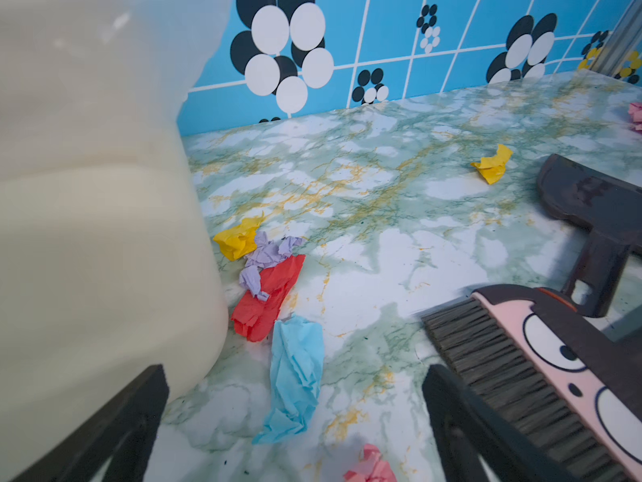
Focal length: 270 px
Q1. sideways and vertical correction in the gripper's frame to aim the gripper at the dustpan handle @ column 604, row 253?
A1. 29.8 centimetres right / 5.2 centimetres down.

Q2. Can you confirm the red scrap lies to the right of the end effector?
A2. No.

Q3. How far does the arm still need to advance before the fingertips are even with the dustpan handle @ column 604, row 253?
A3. 15.1 centimetres.

